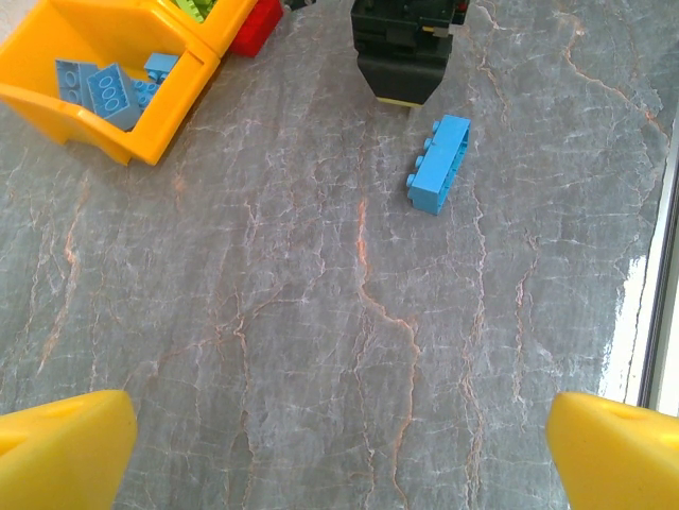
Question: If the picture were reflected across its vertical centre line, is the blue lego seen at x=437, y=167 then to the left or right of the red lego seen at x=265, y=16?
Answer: left

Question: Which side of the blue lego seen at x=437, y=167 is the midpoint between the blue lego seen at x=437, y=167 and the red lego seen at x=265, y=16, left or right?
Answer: left

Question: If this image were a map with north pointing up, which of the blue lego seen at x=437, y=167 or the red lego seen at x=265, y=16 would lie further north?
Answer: the red lego

